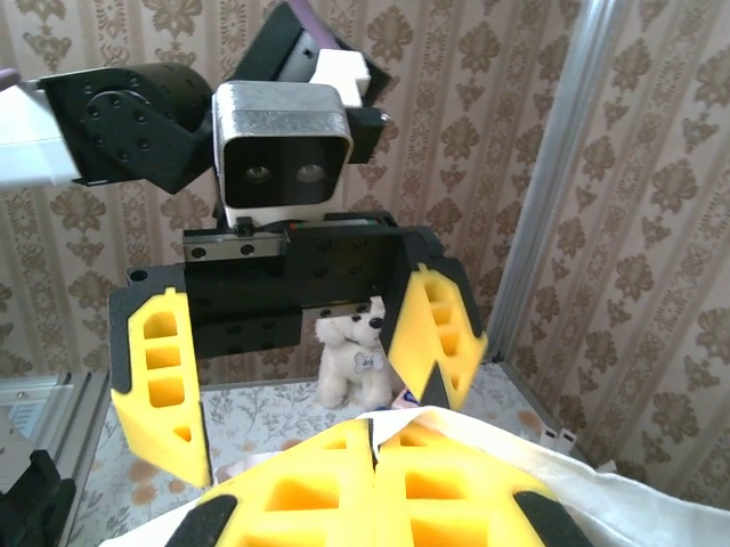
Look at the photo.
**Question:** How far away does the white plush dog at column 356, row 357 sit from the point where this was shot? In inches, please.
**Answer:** 28.1 inches

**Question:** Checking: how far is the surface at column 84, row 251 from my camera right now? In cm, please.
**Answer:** 64.6 centimetres

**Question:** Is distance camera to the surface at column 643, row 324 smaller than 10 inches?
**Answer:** no

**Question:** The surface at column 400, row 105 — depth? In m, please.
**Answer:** 0.668 metres

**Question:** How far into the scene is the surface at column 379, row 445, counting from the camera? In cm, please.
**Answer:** 7.8 centimetres

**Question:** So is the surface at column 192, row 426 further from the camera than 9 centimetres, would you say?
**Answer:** yes

